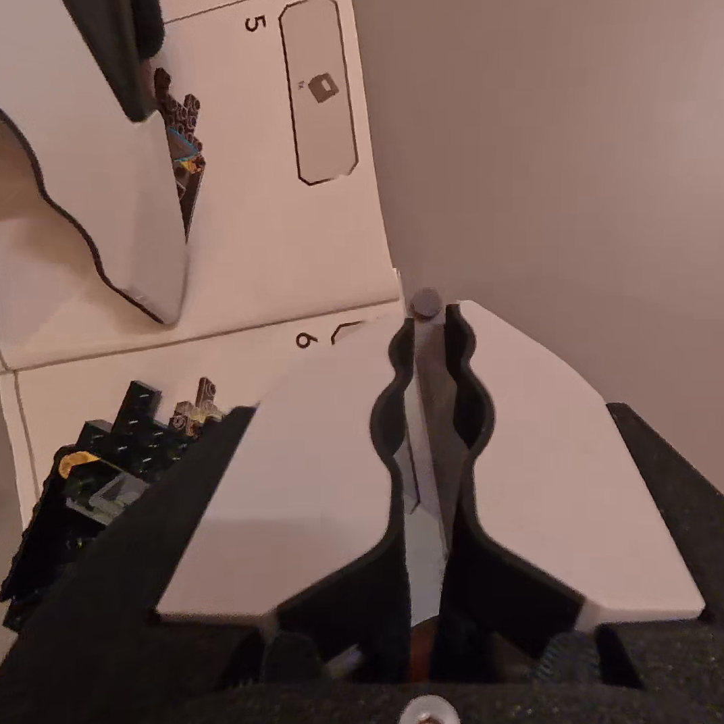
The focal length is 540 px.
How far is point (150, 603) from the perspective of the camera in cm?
6.9

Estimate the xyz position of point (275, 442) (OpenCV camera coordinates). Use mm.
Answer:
(-13, 13, 90)

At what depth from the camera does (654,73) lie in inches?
5.25

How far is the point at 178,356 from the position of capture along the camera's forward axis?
0.560ft

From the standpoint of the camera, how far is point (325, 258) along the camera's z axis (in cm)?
15.9

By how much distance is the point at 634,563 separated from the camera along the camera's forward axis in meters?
0.064

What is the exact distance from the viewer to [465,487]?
7.7 centimetres

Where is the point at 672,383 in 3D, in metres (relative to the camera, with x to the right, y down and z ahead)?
(0.083, 0.006, 0.134)

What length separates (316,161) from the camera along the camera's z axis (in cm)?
15.9

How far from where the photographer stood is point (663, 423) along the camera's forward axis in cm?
13.5

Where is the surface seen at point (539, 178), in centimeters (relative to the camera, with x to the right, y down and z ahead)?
(4.9, -5.0, 14.2)

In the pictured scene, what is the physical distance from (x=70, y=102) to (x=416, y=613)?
147 millimetres

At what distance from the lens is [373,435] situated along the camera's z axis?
3.53 inches
